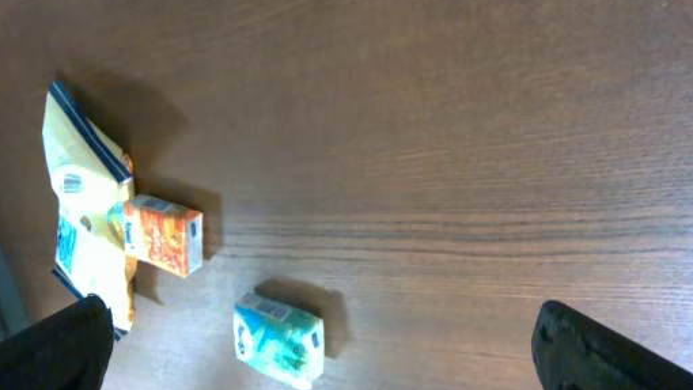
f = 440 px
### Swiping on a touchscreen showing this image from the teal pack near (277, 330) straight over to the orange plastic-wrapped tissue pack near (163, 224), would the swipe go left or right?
Left

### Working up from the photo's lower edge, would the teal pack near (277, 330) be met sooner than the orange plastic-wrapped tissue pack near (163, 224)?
Yes

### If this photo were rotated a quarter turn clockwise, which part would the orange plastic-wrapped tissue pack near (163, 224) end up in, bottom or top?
Top

